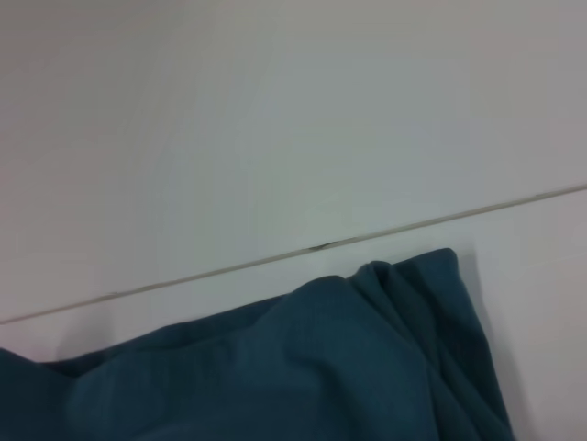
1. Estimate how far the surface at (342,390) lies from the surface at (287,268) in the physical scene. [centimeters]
9.3
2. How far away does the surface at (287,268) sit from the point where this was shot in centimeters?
30.7
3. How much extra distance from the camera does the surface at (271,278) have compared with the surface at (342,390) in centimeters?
7.9
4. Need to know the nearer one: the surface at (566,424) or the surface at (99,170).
surface at (566,424)
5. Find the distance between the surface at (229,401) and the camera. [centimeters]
25.3
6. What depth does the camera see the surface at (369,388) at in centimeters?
22.2
